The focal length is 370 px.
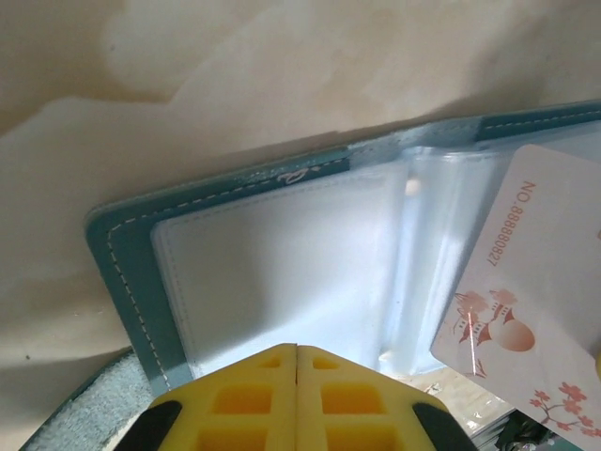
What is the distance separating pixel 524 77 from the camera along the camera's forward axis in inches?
4.15

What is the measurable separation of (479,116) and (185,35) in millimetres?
78

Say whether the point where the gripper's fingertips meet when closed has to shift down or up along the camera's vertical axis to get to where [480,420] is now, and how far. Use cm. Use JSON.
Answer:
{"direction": "down", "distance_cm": 10.5}

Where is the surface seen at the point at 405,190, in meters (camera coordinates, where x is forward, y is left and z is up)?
(0.098, -0.029, 0.010)

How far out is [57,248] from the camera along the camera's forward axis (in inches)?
2.79

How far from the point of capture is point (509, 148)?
98 mm

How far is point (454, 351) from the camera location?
122mm

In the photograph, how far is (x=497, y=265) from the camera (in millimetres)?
104

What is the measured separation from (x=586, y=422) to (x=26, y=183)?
14.4cm

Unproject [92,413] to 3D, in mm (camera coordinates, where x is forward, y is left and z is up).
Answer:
(87, 48, -44)

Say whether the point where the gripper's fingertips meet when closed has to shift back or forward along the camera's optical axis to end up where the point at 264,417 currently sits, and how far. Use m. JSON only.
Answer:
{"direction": "back", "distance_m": 0.033}

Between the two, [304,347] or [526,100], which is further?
[526,100]

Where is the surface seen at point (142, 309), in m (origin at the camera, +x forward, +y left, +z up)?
(0.081, 0.033, -0.018)

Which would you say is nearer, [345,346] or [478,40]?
[478,40]

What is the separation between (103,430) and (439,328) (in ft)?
0.339

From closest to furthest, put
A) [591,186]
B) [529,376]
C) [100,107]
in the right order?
1. [100,107]
2. [591,186]
3. [529,376]

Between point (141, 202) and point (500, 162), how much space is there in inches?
3.52

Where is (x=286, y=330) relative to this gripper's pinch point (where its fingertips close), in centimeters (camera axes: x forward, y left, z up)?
(1.0, 0.3, 0.6)

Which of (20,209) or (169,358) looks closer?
(20,209)

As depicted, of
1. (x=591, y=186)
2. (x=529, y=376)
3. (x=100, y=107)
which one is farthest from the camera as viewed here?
(x=529, y=376)

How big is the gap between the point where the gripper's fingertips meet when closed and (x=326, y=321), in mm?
19

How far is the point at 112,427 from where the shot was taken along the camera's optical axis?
0.303ft

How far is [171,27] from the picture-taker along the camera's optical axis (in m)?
0.061

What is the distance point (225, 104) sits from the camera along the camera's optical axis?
7.2 cm

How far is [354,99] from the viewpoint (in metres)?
0.084

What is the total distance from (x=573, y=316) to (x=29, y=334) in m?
0.129
